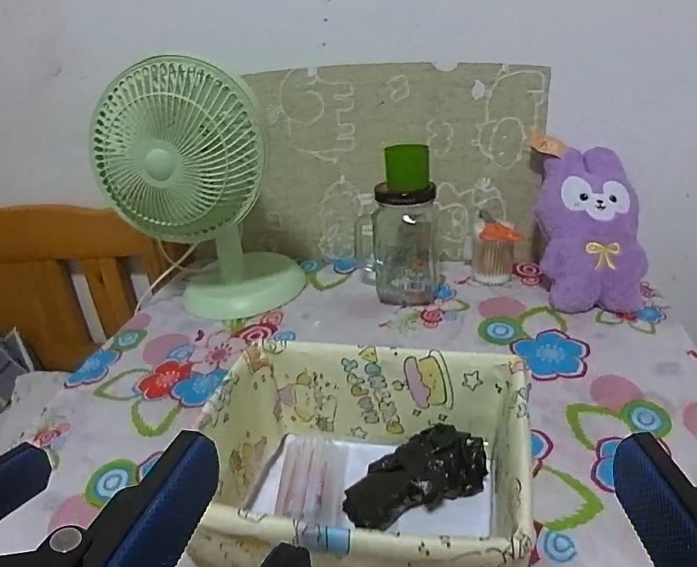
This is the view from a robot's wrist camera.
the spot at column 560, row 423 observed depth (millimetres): 371
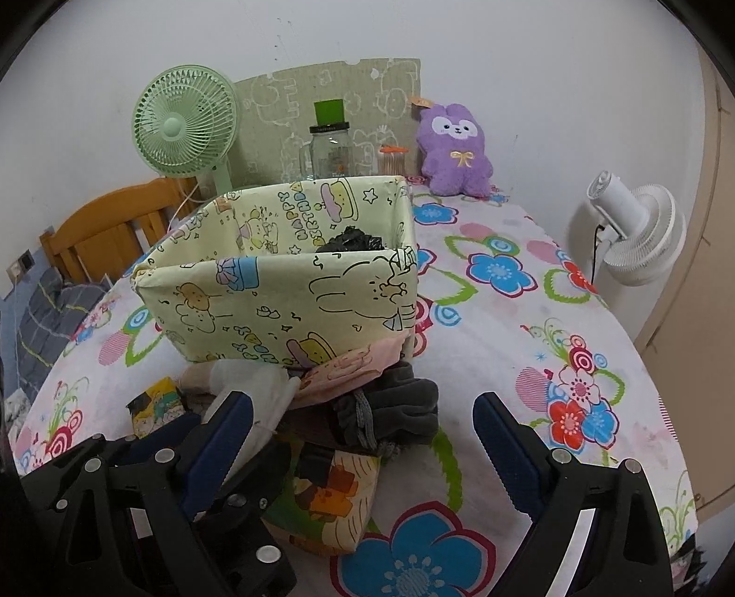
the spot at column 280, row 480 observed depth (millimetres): 103
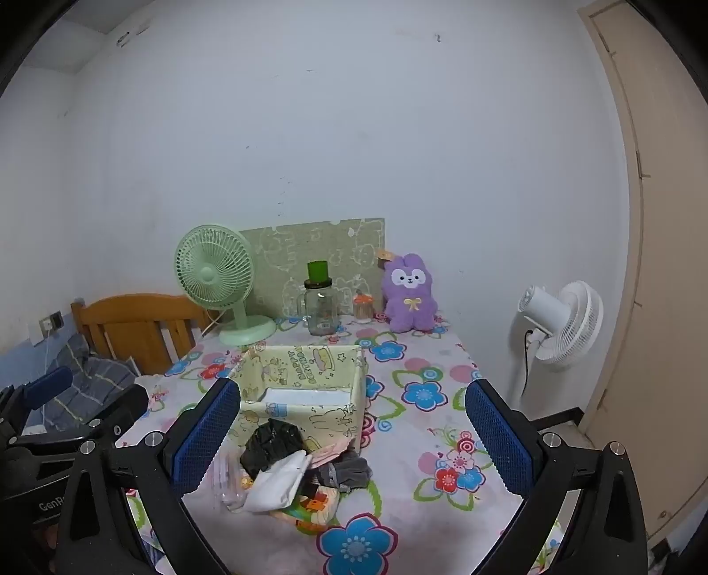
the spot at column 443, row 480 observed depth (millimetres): 274
